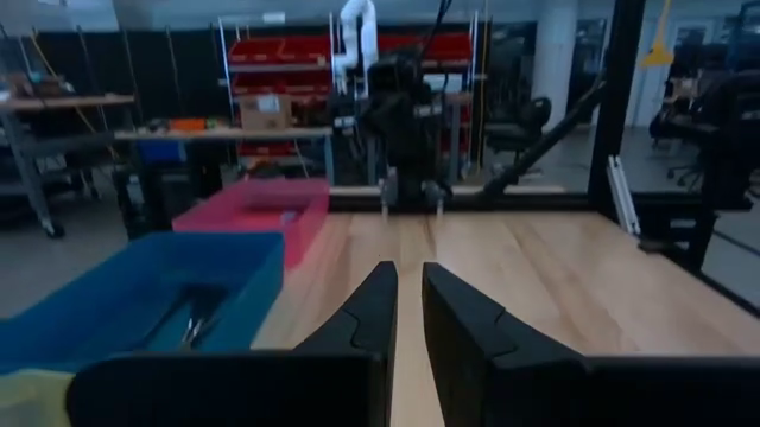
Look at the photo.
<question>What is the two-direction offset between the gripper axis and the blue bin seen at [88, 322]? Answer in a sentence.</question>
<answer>To center the blue bin seen at [88, 322] on the tool axis, the gripper moves 0.314 m to the left and 0.180 m down.</answer>
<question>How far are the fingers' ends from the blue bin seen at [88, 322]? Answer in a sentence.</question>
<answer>Right now, the blue bin seen at [88, 322] is 0.430 m from the gripper tips.</answer>
